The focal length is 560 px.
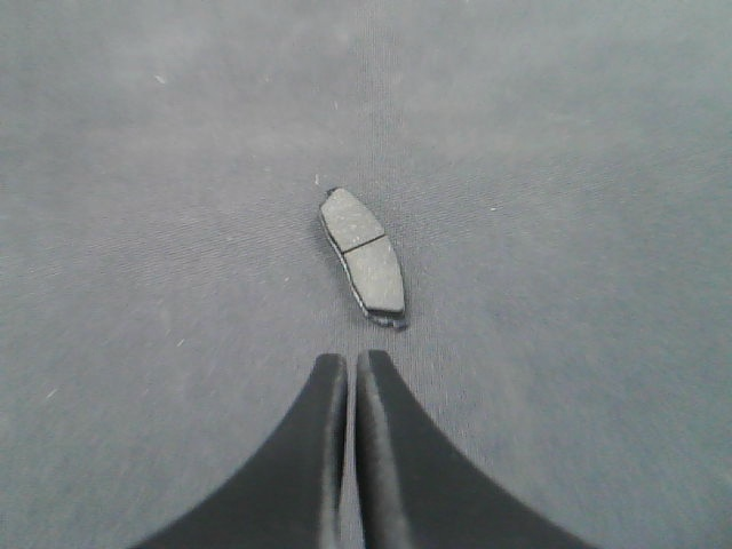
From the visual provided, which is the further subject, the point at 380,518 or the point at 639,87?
the point at 639,87

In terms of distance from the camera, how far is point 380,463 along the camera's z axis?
0.08 meters

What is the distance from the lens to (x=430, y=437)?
0.09 meters

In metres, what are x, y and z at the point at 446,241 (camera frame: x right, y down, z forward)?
(0.064, -0.006, 0.392)

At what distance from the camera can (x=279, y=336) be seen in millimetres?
357

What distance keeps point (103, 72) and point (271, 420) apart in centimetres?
34.1

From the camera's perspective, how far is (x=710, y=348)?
34.8cm

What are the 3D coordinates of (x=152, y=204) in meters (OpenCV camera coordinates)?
(-0.147, -0.034, 0.413)

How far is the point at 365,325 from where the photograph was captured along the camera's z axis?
361mm

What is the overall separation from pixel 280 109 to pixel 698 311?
333mm

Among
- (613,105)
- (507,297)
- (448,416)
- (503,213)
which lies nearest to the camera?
(448,416)

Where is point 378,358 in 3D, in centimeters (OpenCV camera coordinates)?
(0.5, 2.2, 11.6)

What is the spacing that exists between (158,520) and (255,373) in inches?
3.62

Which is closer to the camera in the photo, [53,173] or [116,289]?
[116,289]

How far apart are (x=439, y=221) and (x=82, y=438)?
0.860ft

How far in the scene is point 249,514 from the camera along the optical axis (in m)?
0.07

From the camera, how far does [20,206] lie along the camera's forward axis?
413mm

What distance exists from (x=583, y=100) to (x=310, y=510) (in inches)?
18.19

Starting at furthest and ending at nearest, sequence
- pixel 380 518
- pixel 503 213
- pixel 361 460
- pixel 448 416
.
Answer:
pixel 503 213 > pixel 448 416 > pixel 361 460 > pixel 380 518

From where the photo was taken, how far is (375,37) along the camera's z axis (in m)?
0.51

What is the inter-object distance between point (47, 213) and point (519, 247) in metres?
0.34

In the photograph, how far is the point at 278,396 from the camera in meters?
0.34

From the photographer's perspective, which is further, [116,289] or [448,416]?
[116,289]
